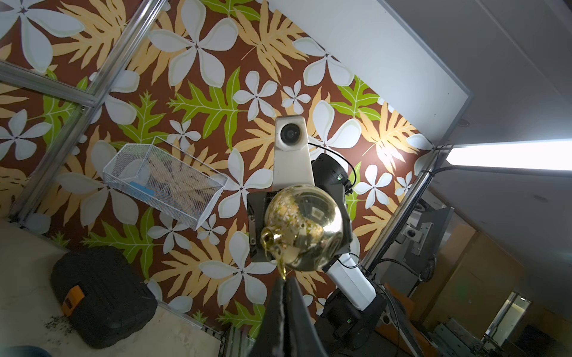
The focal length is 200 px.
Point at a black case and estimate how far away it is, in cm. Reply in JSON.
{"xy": [116, 309], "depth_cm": 46.7}
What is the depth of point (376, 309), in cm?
41.3
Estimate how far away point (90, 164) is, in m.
0.630
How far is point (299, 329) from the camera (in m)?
0.064
